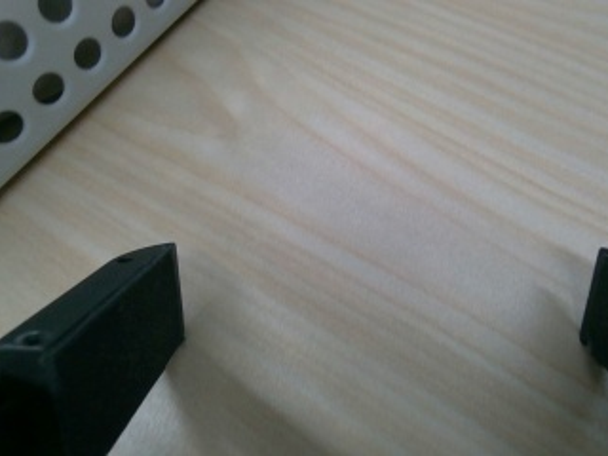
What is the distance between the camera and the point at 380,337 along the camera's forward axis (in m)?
0.097

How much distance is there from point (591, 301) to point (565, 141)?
0.190 feet

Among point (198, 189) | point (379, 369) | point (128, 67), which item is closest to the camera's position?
point (379, 369)

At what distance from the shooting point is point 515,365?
0.298 feet

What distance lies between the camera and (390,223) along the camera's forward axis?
0.357 feet

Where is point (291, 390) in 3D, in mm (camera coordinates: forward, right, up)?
(94, -3, -37)

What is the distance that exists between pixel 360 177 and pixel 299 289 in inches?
1.41

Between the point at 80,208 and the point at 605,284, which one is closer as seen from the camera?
the point at 605,284

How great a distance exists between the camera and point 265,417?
92 millimetres

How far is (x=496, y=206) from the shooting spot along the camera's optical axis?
0.108 metres

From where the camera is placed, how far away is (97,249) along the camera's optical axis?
0.368ft

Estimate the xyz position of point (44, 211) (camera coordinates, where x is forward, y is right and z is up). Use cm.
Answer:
(11.8, -7.0, 0.4)

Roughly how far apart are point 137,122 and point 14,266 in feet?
0.168

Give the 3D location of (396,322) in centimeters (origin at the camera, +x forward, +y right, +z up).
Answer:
(9.8, 2.2, -2.3)

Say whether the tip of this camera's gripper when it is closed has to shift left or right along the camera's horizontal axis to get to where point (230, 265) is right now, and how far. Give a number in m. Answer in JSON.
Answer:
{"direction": "left", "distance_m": 0.037}

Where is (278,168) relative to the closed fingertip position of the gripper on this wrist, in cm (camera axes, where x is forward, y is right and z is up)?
(0.8, -2.6, 2.3)

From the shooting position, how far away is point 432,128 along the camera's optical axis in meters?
0.120

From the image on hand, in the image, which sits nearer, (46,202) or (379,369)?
(379,369)

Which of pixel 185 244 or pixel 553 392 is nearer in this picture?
pixel 553 392

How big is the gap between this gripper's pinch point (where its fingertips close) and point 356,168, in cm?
2.4

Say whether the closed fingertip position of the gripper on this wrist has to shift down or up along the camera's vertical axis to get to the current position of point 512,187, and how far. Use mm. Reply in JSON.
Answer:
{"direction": "up", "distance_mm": 18}

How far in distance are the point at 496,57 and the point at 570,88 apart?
25 millimetres

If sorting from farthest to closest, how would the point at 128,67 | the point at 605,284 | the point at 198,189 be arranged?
1. the point at 128,67
2. the point at 198,189
3. the point at 605,284

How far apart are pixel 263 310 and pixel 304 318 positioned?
0.034 feet

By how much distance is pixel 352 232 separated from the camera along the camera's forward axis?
0.109 m

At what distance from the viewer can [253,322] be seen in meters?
0.101
